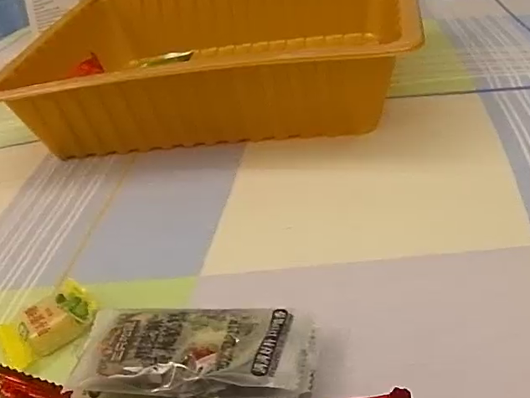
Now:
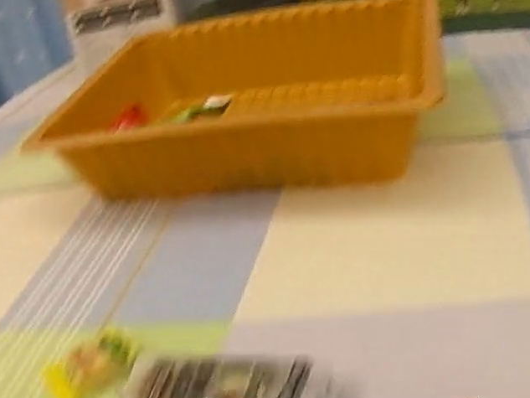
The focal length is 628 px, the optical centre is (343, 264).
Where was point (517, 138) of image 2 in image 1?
[492, 92]
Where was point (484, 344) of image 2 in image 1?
[475, 293]
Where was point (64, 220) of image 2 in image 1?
[16, 179]
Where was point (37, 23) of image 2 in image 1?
out of view
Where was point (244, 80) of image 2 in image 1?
[204, 37]
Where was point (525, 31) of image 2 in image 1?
out of view
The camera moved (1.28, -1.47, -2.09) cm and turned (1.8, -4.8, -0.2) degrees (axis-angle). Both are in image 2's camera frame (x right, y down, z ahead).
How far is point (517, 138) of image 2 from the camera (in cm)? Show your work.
In image 1: (492, 92)
Lens distortion: too large to triangulate
Depth by eye ≈ 41.2 cm
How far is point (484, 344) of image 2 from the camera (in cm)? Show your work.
In image 1: (475, 293)
Lens distortion: small
Corrected for the turn = (475, 293) rotated by (-1.8, 4.8, 0.2) degrees = (531, 314)
Shift in x = 531 - 484 = 47 px
Pixels from centre = 531 - 343 = 188 px
Depth = (focal length × move right - pixels from centre × move ahead) / shift = (628 × 1.28 - 188 × (-2.09)) / 47 = (803.84 - (-392.92)) / 47 = 1196.76 / 47 = 25.5 cm
